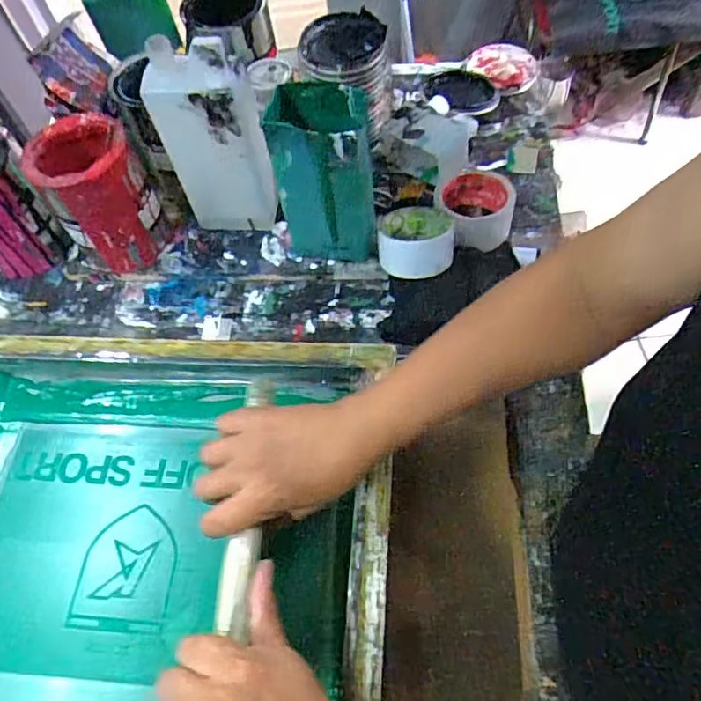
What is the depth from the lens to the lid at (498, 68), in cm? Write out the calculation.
Edge pixels: (465, 67), (539, 67)
True span parallel to the image plane ~ 10.7 cm
Span in the image = 539 - 465 = 74 px
Focal length ~ 560 px
Depth = focal length * true span / span in the image = 560 * 10.7 / 74 = 81.0 cm
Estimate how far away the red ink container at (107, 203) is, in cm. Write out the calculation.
Edge pixels: (60, 118), (138, 273)
True span parallel to the image plane ~ 20.0 cm
Span in the image = sqrt((138 - 60)**2 + (273 - 118)**2) = 174 px
Depth = focal length * true span / span in the image = 560 * 20.0 / 174 = 64.4 cm
